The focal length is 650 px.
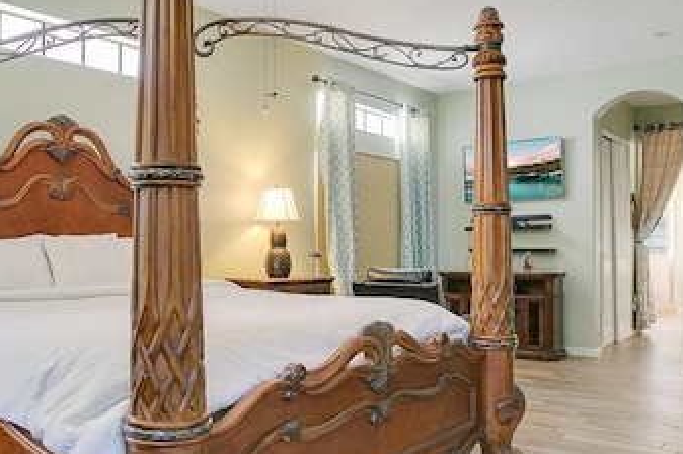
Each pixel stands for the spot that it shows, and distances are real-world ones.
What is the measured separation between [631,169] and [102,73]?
21.0ft

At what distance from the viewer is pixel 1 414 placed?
1955mm

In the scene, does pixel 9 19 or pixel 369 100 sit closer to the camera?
pixel 9 19

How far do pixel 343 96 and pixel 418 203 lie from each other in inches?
61.4

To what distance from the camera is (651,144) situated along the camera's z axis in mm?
8171

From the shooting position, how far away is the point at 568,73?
6703 millimetres

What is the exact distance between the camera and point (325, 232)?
575cm

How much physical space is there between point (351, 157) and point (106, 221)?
8.64 feet

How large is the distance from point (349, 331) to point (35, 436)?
1065 millimetres

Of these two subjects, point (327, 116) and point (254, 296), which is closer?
point (254, 296)

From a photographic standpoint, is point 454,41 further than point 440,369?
Yes

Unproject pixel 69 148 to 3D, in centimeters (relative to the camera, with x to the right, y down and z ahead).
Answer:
(-160, -46, 375)

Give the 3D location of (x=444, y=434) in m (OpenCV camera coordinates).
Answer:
(0.41, 0.84, 2.62)

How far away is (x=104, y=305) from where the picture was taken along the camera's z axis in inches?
107

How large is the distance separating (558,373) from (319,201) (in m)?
2.50

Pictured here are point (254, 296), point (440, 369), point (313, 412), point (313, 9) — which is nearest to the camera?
point (313, 412)

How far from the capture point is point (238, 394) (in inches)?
70.8

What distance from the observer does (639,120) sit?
328 inches

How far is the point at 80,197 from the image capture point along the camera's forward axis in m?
3.76

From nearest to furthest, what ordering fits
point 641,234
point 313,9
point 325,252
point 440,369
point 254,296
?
point 440,369
point 254,296
point 313,9
point 325,252
point 641,234

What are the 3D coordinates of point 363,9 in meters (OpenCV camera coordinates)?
(0.15, -1.58, 4.84)

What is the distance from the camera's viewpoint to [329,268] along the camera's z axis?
571cm

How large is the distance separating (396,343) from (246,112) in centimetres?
321
